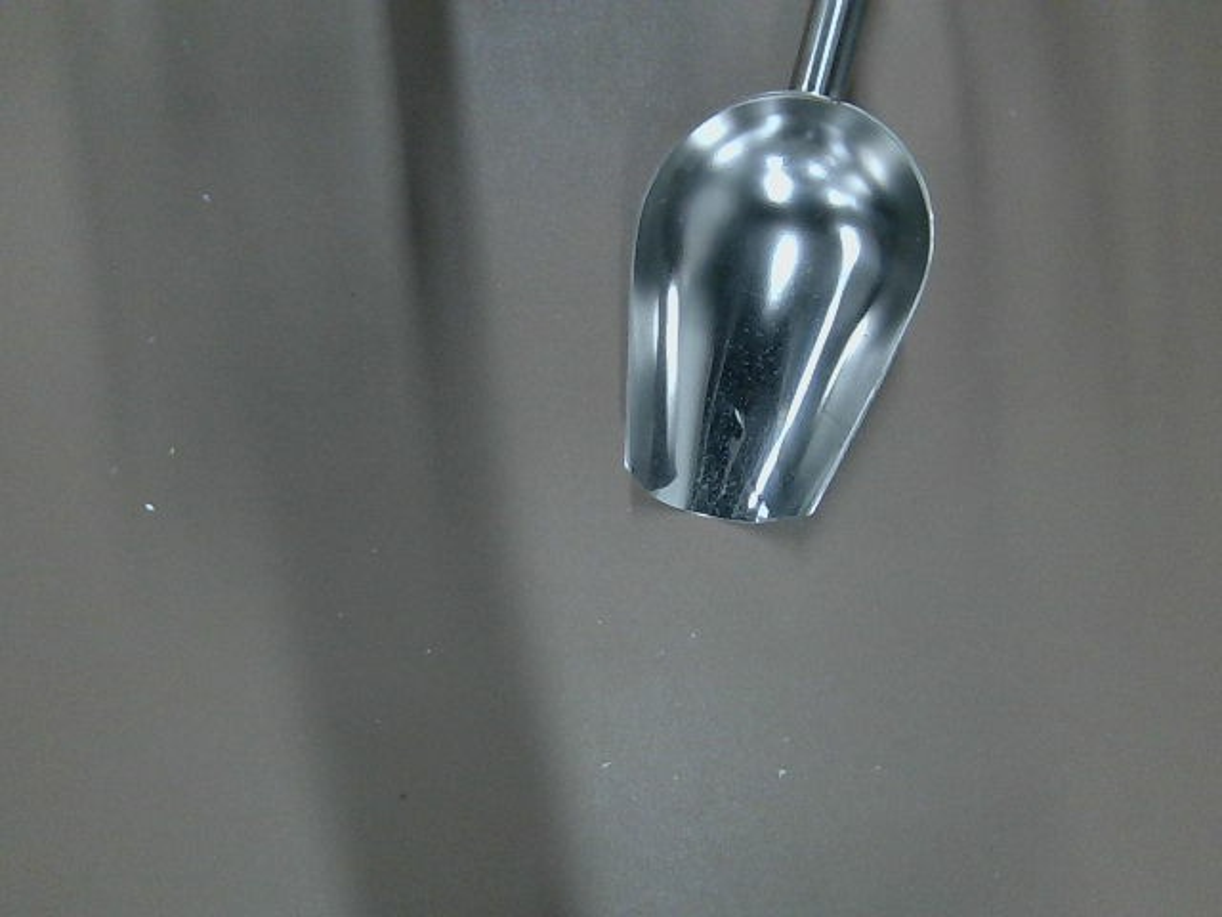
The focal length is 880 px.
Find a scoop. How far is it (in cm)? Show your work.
Pixel: (776, 323)
Endpoints: (637, 234), (925, 282)
Span in the image = sqrt((925 - 637)**2 + (282 - 234)**2) = 292 px
Physical span ~ 10.0 cm
Distance from the camera = focal length * physical span / span in the image = 880 * 10.0 / 292 = 30.1 cm
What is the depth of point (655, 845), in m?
0.344
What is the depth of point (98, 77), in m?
0.326
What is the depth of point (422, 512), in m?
0.336
